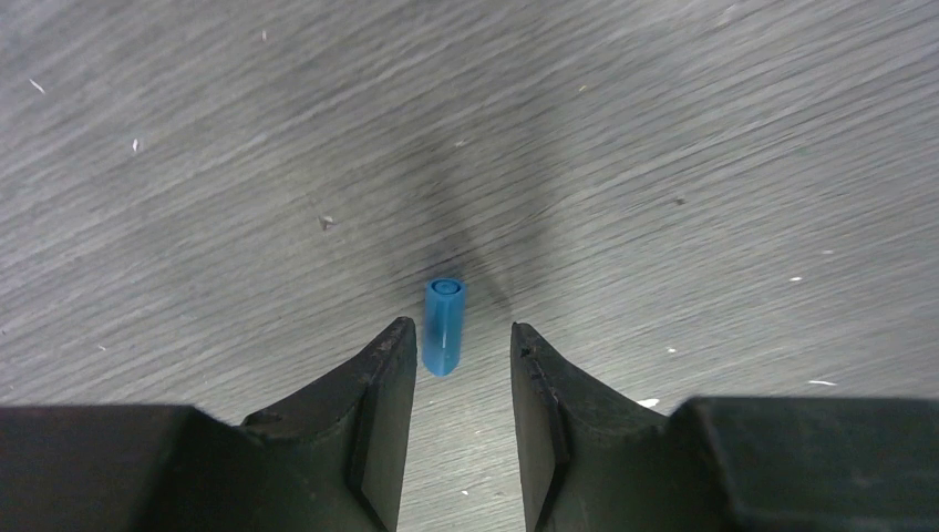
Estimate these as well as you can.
Camera-to-blue pen cap at (444, 298) range in inches?
5.7 in
What's the minimum gripper opening that fits around the blue pen cap at (444, 298) in inches?
0.5 in
What size is the blue pen cap at (444, 298) along its longest edge in inches?
1.3 in
